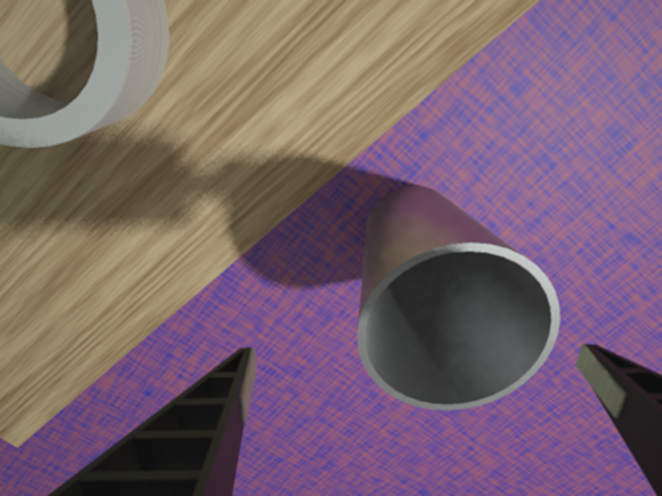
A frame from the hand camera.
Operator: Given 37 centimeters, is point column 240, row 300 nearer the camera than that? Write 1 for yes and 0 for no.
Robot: 1
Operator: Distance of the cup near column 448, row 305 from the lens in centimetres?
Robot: 23.0
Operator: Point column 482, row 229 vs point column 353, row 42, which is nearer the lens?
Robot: point column 482, row 229
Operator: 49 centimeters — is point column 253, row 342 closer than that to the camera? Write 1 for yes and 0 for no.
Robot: 1
